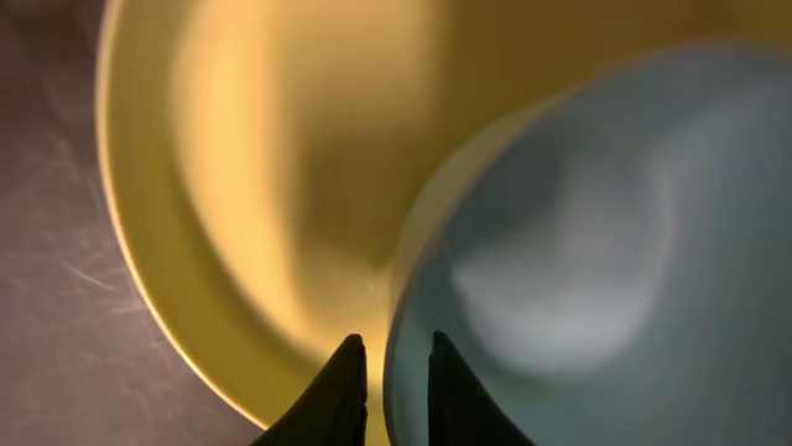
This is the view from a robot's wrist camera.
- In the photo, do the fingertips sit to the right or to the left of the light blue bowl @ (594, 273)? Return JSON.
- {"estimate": "left"}
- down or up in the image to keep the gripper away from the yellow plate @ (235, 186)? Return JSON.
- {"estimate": "down"}
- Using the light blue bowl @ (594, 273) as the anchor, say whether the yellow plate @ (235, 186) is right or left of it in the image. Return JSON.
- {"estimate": "left"}
